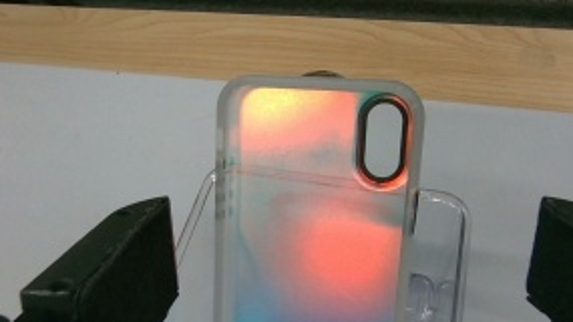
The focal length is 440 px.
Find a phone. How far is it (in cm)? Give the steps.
Pixel: (320, 135)
Endpoints: (218, 252), (401, 257)
Span in pixels = √((401 - 218)² + (257 - 252)²) = 183 px
True span ≈ 7.0 cm
Distance = focal length · true span / span in pixels = 440 · 7.0 / 183 = 16.8 cm
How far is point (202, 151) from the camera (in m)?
0.273
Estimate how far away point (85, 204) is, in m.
0.264
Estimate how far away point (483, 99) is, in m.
0.291
